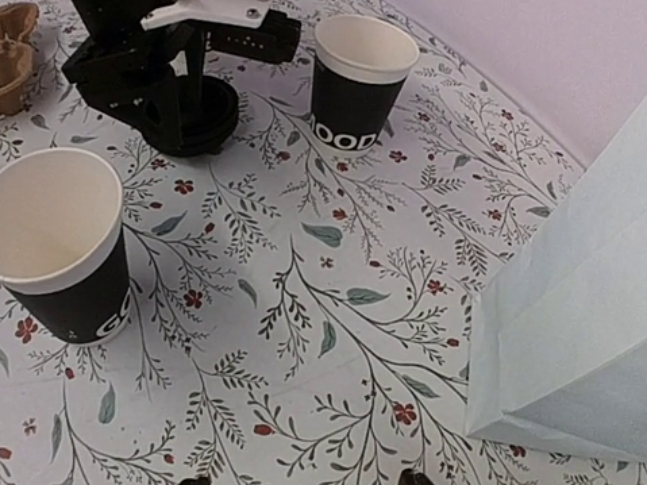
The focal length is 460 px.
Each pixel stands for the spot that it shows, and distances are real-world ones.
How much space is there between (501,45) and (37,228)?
0.581 metres

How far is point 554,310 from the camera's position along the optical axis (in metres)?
0.220

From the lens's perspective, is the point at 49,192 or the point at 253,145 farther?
the point at 253,145

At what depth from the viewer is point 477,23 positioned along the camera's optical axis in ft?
1.870

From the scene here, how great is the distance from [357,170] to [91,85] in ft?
0.779

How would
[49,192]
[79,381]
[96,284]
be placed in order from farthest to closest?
[79,381], [49,192], [96,284]

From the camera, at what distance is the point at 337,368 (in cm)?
29.8

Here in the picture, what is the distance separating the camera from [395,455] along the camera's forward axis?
26.9 centimetres

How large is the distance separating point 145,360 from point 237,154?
0.198m

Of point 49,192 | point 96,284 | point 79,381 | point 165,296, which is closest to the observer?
point 96,284

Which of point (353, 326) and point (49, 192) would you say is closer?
point (49, 192)

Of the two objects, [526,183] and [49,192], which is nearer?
[49,192]

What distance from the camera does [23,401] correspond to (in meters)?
0.239

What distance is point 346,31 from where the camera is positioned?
1.208 feet

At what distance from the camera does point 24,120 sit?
0.379 meters

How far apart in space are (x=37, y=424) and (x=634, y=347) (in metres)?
0.322

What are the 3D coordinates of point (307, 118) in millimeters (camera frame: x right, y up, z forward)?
(-15, 122, 442)

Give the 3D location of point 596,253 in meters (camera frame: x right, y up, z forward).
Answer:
(0.131, -0.004, 0.195)

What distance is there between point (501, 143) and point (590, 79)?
5.93 inches

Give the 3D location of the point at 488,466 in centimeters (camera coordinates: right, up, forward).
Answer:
(11.4, -15.0, 27.4)

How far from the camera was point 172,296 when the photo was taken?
1.002ft

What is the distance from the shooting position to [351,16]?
368 mm
